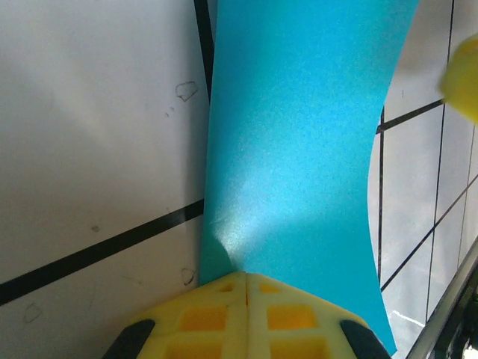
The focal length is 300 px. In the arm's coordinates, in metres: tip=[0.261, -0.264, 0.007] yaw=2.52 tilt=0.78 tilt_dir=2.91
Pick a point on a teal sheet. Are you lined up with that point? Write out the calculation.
Teal sheet: pixel (304, 67)
Spot straight below the gripper: (242, 289)
Offset right in the image ≈ 0.025 m
Offset up in the image ≈ 0.070 m
Image right, in the arm's axes = (cos(yaw), sin(yaw)) = (cos(2.52), sin(2.52)) = (-0.813, 0.582)
Image up, in the arm's axes = (-sin(yaw), cos(yaw)) = (-0.582, -0.813)
Move = offset right × image right + offset up × image up = 0.025 × (-0.813, 0.582) + 0.070 × (-0.582, -0.813) = (-0.061, -0.042) m
Goal = tip + move = (0.261, -0.264) + (-0.061, -0.042) = (0.200, -0.306) m
Length of the move = √((-0.061)² + (-0.042)²) = 0.074 m
Lined up (within 0.02 m)? 0.074 ≥ 0.02, so no
